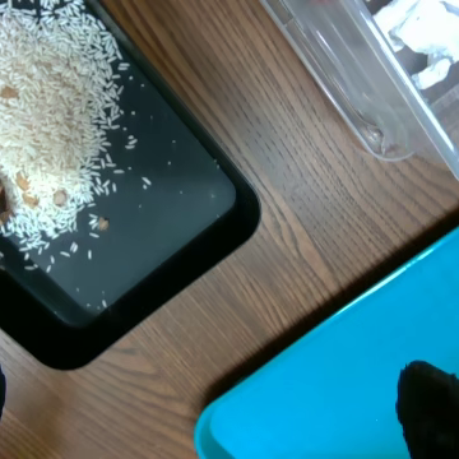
teleop check: sideways distance from claw to the black tray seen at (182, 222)? Answer: 0.015 m left
How far left or right, up or down, and forward or back must the fingertips move to reach the white napkin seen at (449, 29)? Answer: 0.137 m right, 0.072 m up and 0.183 m forward
Robot, how far forward along the gripper's pointing direction is the black tray from your fingertips? Answer: 0.197 m
